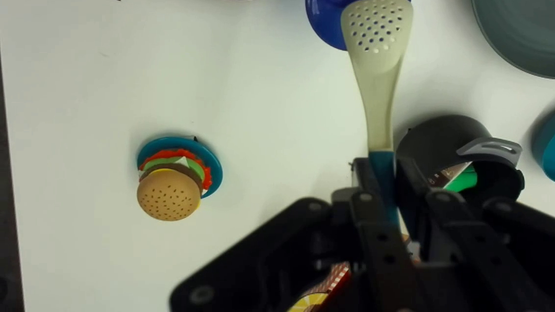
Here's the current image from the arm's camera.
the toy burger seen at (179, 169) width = 93 mm
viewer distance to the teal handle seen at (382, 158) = 170 mm
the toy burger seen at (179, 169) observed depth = 396 mm
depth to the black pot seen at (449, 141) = 371 mm
